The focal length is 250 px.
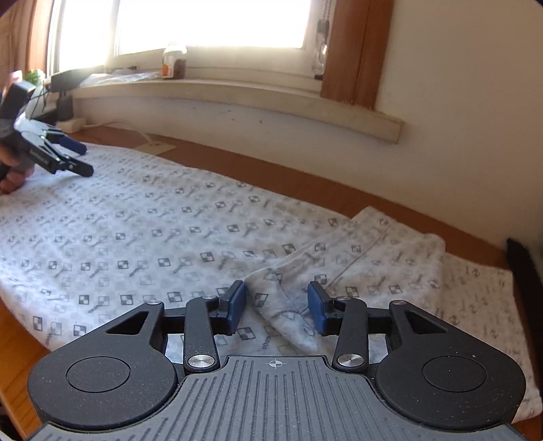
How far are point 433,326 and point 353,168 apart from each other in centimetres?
30.6

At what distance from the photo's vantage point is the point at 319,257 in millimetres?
183

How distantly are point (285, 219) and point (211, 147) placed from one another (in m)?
0.242

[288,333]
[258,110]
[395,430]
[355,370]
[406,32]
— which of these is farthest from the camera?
[258,110]

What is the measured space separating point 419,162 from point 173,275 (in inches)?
12.54

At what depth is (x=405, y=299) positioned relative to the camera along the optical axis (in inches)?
5.84

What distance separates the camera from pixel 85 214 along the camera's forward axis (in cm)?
20.1

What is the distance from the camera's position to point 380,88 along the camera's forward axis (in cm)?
26.9

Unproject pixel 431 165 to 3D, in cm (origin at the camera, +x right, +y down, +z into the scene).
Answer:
(21.1, -8.7, 28.7)

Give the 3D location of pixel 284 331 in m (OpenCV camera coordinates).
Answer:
(0.005, 0.052, 0.123)

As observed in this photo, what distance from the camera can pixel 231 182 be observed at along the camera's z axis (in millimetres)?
282

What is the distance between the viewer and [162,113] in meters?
0.441

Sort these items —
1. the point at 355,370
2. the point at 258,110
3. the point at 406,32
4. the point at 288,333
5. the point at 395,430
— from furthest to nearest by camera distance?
the point at 258,110
the point at 406,32
the point at 288,333
the point at 355,370
the point at 395,430

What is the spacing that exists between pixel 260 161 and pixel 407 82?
0.793ft

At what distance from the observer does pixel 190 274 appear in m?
0.168

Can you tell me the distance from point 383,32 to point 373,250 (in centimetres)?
27.0

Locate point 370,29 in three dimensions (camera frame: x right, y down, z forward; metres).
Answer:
(0.120, -0.252, 0.229)

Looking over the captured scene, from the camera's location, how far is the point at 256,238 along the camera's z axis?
0.689ft

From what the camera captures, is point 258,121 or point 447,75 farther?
point 258,121

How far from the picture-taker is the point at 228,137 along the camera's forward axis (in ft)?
1.347

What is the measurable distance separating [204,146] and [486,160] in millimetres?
440

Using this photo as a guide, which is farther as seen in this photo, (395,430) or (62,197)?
(62,197)

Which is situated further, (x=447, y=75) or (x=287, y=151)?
(x=287, y=151)
